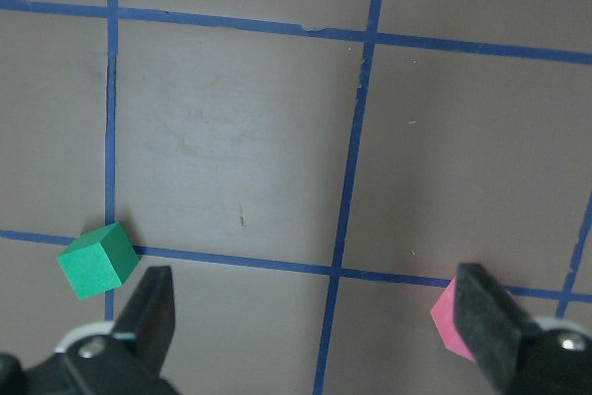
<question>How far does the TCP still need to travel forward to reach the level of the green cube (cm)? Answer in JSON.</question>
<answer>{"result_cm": 25.7}</answer>
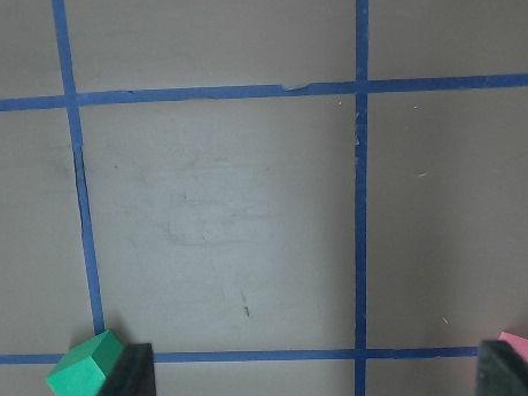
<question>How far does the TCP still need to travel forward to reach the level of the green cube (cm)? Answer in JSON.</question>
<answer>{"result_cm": 25.9}</answer>
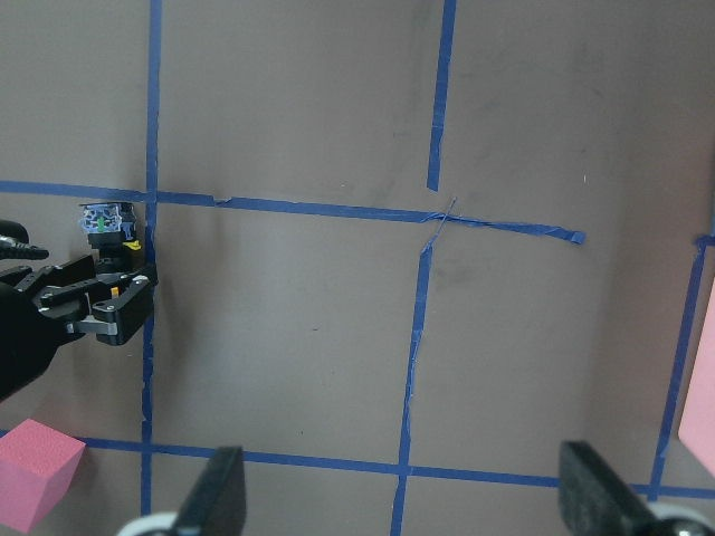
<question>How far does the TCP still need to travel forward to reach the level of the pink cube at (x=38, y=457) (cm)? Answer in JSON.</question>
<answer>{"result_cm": 27.4}</answer>
